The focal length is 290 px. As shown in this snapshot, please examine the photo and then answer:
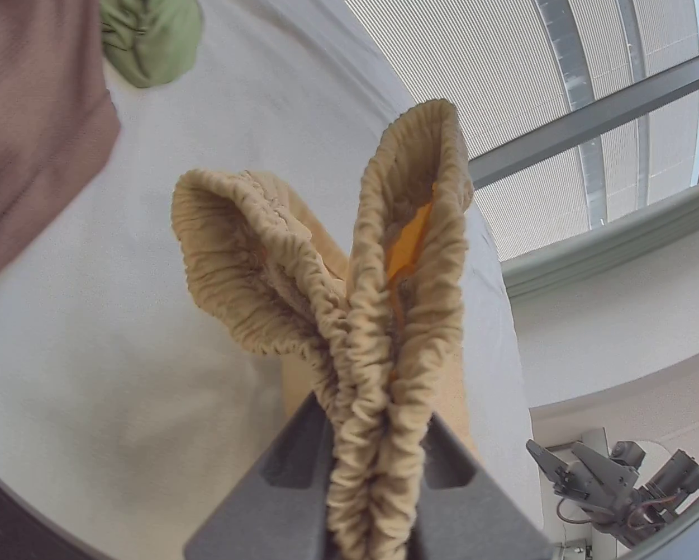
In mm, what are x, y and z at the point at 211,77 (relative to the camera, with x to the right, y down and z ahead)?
(-120, -166, 194)

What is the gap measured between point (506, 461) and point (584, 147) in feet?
4.629

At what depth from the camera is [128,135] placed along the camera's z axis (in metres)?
0.137

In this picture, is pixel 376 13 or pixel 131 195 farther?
pixel 376 13

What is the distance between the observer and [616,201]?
1.276 m

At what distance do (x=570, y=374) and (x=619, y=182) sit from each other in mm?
1218

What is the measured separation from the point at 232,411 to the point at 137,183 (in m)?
0.142

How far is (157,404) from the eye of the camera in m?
0.127

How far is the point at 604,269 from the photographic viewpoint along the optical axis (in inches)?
62.02

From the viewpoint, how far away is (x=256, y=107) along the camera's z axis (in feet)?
0.764

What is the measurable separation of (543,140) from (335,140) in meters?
1.318

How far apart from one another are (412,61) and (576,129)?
0.843 m

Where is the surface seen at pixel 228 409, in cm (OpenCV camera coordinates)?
(-6.9, 7.6, 15.7)

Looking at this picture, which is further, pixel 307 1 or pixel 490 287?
pixel 490 287

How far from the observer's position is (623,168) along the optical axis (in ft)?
3.611

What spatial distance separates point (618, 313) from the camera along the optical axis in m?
1.480

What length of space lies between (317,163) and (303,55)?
184 millimetres

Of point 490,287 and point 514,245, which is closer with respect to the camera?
point 490,287

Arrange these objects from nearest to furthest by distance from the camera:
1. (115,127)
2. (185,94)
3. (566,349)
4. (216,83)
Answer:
(115,127)
(185,94)
(216,83)
(566,349)

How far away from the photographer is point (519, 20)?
0.733 meters

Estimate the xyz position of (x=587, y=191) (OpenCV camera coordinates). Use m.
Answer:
(1.328, -0.441, 1.265)

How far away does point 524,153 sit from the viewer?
45.89 inches

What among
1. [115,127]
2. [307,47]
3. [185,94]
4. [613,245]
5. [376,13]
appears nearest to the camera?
[115,127]
